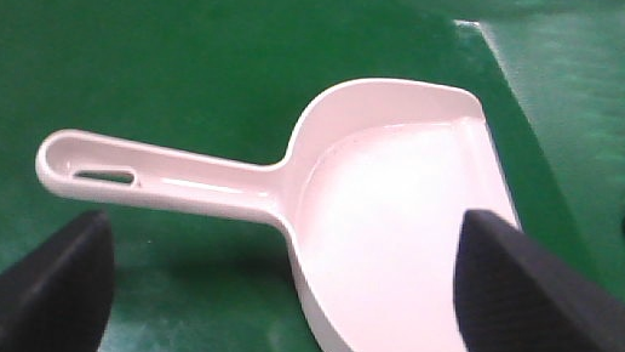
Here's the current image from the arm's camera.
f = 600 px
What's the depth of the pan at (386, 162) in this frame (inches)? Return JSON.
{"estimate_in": 16}
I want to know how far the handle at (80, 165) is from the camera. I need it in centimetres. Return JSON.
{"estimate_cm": 30}
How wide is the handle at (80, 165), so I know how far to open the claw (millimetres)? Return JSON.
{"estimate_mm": 30}
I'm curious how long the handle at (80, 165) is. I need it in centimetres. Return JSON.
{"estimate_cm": 12}
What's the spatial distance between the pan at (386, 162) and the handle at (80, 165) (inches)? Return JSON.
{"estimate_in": 8}
